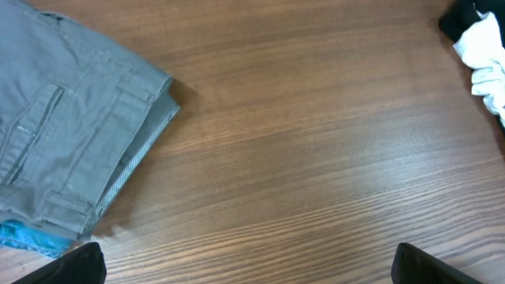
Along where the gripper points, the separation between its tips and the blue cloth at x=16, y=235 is 0.19 m.
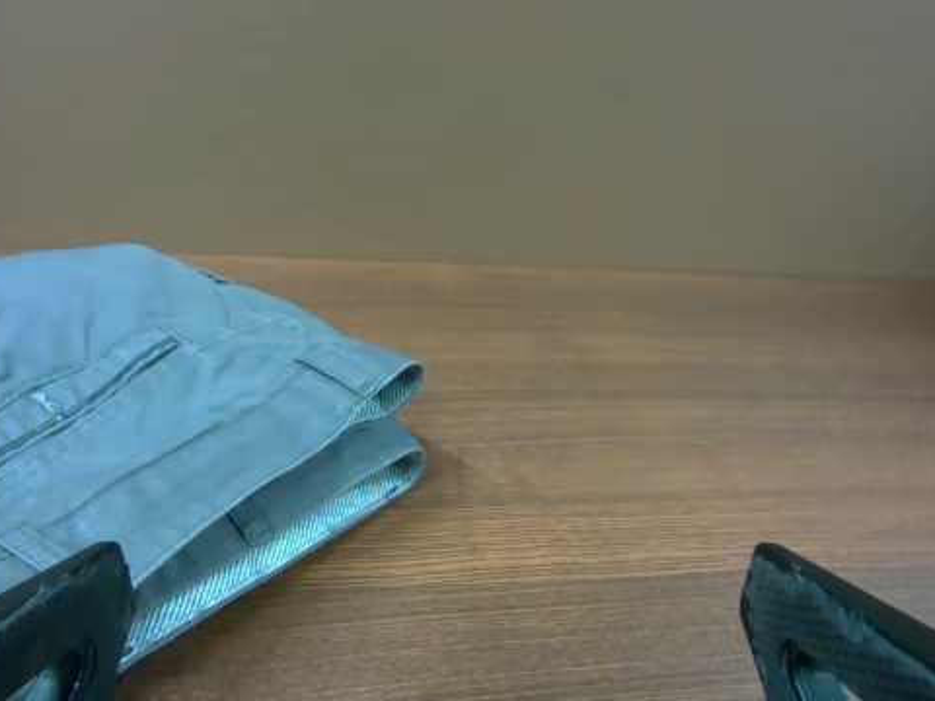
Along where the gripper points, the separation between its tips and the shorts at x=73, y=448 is 0.15 m.
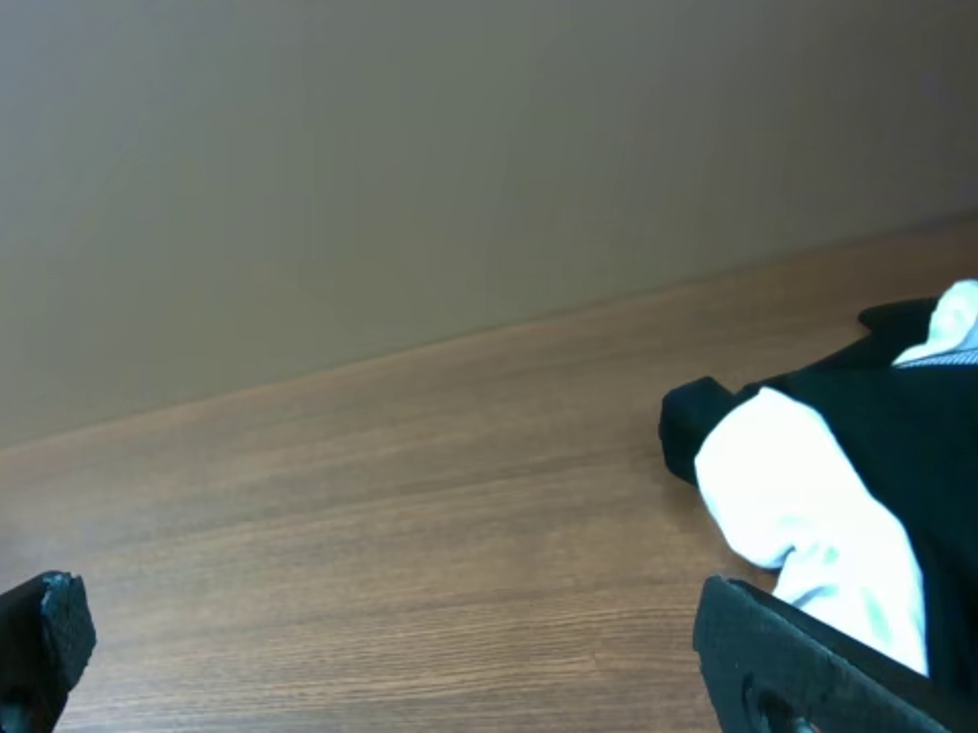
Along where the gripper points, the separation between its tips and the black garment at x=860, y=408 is 0.23 m.
